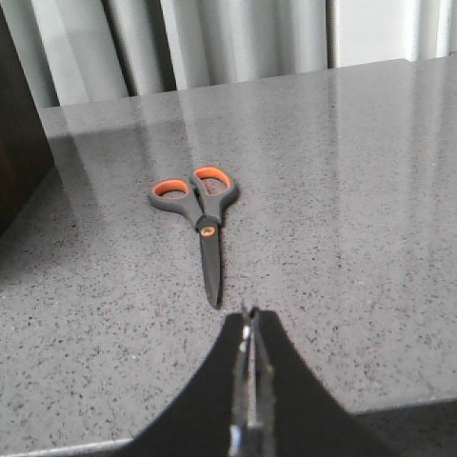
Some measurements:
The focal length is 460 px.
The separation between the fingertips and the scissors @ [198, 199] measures 12.2 in.
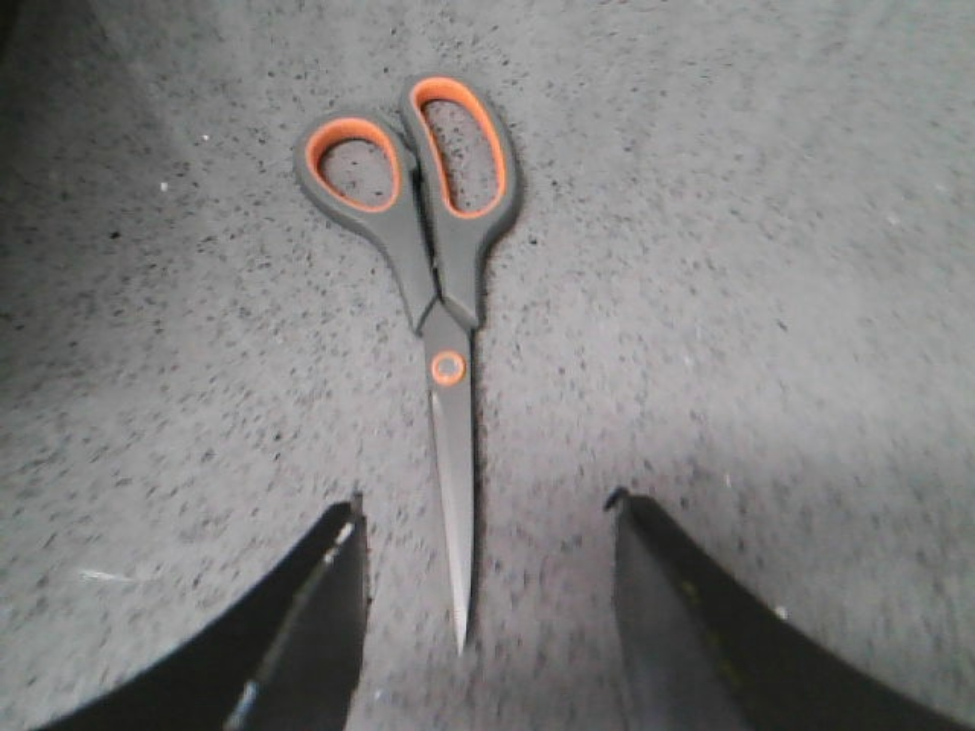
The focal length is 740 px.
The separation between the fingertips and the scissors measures 6.0 in.
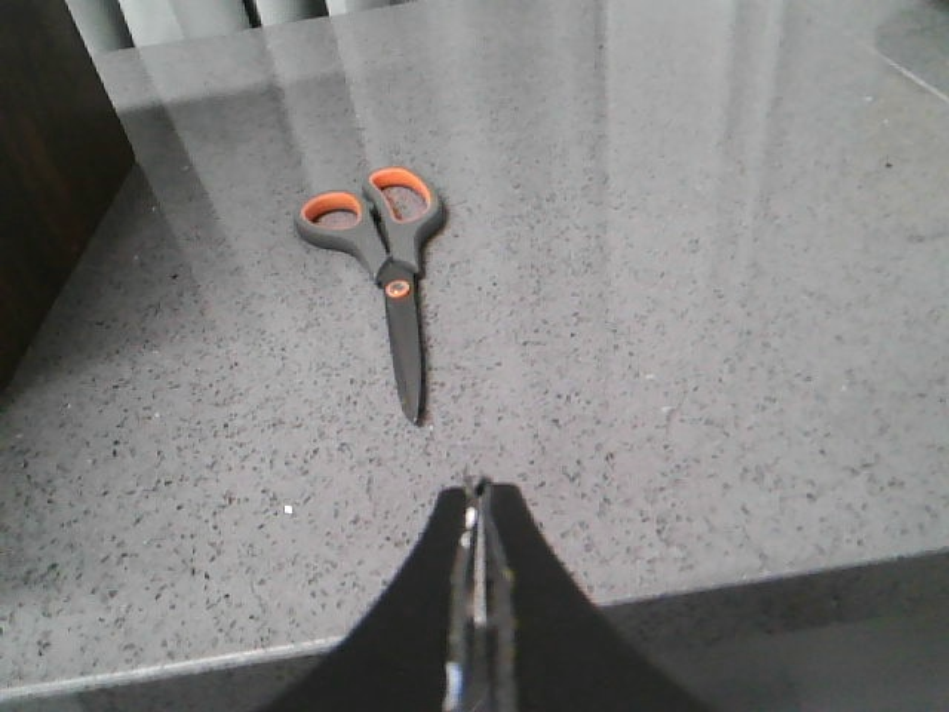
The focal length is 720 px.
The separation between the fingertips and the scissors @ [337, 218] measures 12.5 in.
